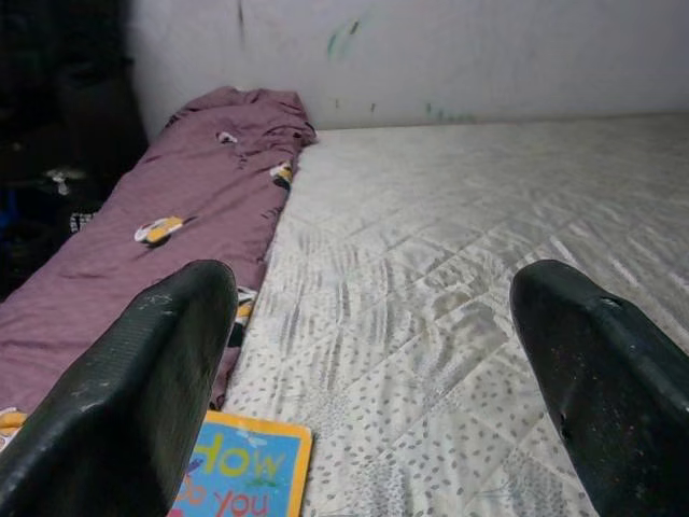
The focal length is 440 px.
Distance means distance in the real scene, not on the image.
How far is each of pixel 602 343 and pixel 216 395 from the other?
52.5cm

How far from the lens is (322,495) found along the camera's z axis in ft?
1.433

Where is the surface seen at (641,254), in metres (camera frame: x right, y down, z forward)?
(0.499, -0.005, 0.744)

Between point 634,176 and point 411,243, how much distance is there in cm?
59.7

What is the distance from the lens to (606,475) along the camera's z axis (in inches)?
2.73

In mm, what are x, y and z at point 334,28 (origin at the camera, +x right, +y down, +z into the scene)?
(-41, -676, 1290)

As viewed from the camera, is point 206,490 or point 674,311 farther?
point 674,311

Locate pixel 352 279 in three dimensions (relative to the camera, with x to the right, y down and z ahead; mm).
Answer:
(7, 36, 732)

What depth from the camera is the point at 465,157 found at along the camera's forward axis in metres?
1.150

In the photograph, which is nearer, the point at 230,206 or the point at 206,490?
the point at 206,490

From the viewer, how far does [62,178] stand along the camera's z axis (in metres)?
1.178

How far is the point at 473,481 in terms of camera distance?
43.6 cm

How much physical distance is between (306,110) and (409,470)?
119.7 centimetres

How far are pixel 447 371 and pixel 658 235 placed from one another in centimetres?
52.7

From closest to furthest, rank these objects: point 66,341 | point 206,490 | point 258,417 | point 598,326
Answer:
1. point 598,326
2. point 206,490
3. point 258,417
4. point 66,341

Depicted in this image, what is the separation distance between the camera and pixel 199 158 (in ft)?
3.700

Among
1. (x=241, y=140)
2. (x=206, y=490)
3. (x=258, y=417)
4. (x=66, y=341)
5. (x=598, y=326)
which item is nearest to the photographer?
(x=598, y=326)

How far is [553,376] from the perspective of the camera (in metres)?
0.084

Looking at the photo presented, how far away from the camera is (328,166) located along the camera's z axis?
115.3 cm

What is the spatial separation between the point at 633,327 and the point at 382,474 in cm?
43.8

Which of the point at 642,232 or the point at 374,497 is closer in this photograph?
the point at 374,497

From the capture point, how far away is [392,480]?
1.455 ft

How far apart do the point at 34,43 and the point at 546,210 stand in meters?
1.165
